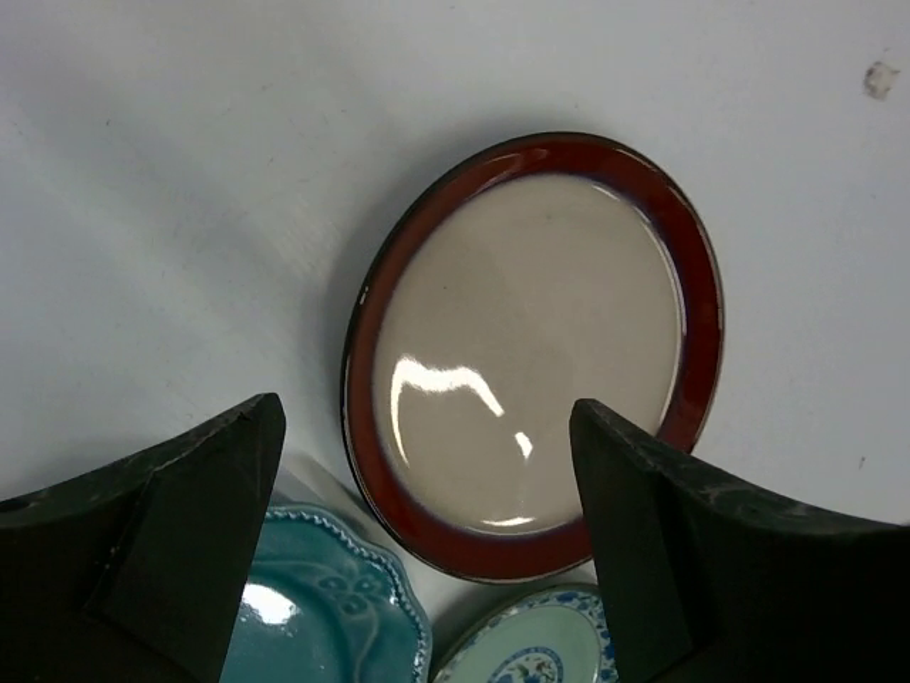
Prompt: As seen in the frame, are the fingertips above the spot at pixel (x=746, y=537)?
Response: yes

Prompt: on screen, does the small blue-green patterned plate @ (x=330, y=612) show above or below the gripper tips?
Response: below

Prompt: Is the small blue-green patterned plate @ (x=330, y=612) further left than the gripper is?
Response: yes

